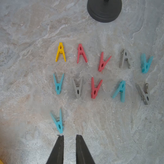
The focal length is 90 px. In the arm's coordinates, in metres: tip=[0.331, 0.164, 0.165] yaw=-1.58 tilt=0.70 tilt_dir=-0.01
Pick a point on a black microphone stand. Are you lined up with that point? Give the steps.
Black microphone stand: at (104, 9)
Where the gripper would land if lowered vertically: (70, 122)
Offset right in the picture ≈ 0.106 m
Offset up in the picture ≈ 0.316 m
Picture right, in the arm's axes = (cos(yaw), sin(yaw)) = (cos(-1.58), sin(-1.58)) = (-0.009, -1.000)
Picture up, in the arm's axes = (-sin(yaw), cos(yaw)) = (1.000, -0.009)
Move = offset right * picture right + offset up * picture up = 0.106 * (-0.009, -1.000) + 0.316 * (1.000, -0.009) = (0.315, -0.109) m
Target = tip + move = (0.331, 0.164) + (0.315, -0.109) = (0.646, 0.055) m
Length of the move = sqrt(0.315^2 + (-0.109)^2) = 0.333 m
Lined up (within 0.02 m)? 0.333 >= 0.02, so no
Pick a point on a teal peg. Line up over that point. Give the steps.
Teal peg: at (58, 122)
Where the gripper would land if lowered vertically: (70, 122)
Offset right in the picture ≈ -0.030 m
Offset up in the picture ≈ 0.002 m
Picture right, in the arm's axes = (cos(yaw), sin(yaw)) = (cos(-1.58), sin(-1.58)) = (-0.009, -1.000)
Picture up, in the arm's axes = (-sin(yaw), cos(yaw)) = (1.000, -0.009)
Move = offset right * picture right + offset up * picture up = -0.030 * (-0.009, -1.000) + 0.002 * (1.000, -0.009) = (0.002, 0.030) m
Target = tip + move = (0.331, 0.164) + (0.002, 0.030) = (0.333, 0.194) m
Length of the move = sqrt(0.002^2 + 0.030^2) = 0.030 m
Lined up already (within 0.02 m)? 0.030 >= 0.02, so no
